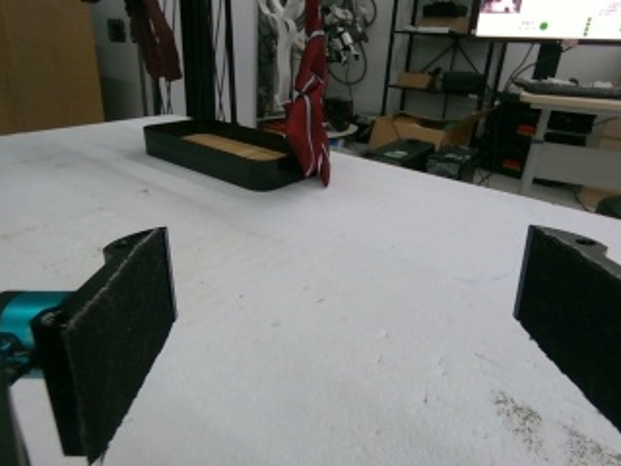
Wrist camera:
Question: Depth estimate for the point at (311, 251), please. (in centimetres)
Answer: roughly 28.9 centimetres

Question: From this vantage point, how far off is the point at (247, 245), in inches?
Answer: roughly 11.5 inches

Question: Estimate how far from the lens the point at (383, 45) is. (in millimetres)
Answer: roughly 3243 millimetres

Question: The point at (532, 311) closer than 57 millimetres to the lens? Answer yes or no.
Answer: no

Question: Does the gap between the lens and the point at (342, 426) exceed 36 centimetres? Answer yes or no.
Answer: no

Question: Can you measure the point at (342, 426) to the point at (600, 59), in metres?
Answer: roughly 3.056 metres

